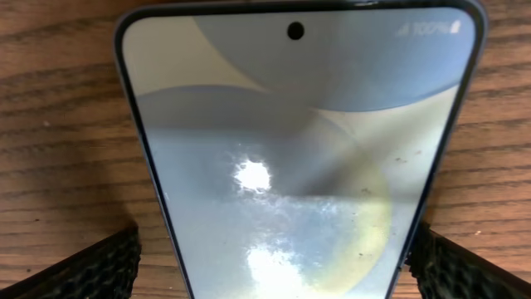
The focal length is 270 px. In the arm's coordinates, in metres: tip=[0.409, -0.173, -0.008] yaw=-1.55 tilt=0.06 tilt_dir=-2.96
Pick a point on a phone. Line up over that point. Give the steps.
Phone: at (295, 95)
Going straight down, the gripper lands at: (263, 245)
Gap right in the picture ≈ 0.006 m
Gap up in the picture ≈ 0.057 m
Picture right, in the arm's axes = (cos(yaw), sin(yaw)) = (cos(-1.55), sin(-1.55)) = (0.021, -1.000)
Picture up, in the arm's axes = (-sin(yaw), cos(yaw)) = (1.000, 0.021)
Move = gap right · picture right + gap up · picture up = 0.006 · (0.021, -1.000) + 0.057 · (1.000, 0.021) = (0.057, -0.005) m
Goal = tip + move = (0.409, -0.173) + (0.057, -0.005) = (0.466, -0.178) m
Distance to move = √(0.057² + (-0.005)²) = 0.057 m
Lined up before moving (within 0.02 m)? 0.057 ≥ 0.02, so no
